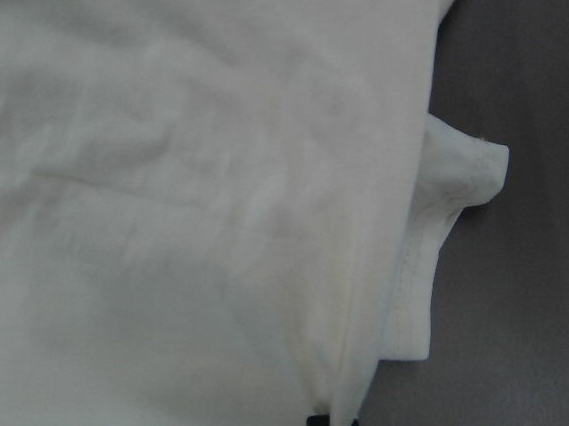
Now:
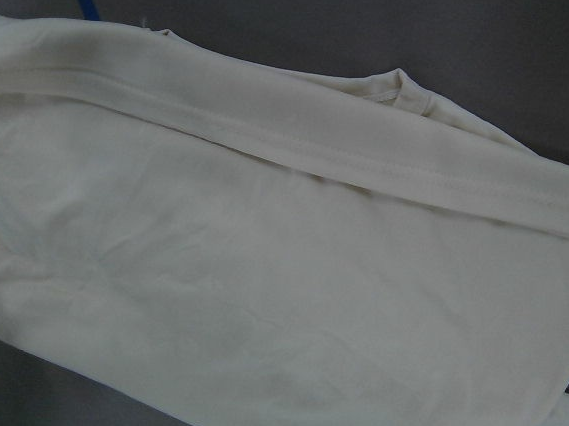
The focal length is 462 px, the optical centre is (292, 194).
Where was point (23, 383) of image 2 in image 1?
out of view
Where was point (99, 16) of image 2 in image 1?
out of view
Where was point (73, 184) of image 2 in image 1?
out of view
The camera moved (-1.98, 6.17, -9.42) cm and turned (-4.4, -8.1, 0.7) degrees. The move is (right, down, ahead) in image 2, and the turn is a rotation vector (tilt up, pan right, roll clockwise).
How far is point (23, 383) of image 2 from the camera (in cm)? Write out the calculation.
Same point in image 1: out of view, so can't triangulate
Estimated depth: about 37.7 cm
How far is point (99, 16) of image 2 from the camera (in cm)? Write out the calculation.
Same point in image 1: out of view, so can't triangulate
Estimated depth: about 30.5 cm
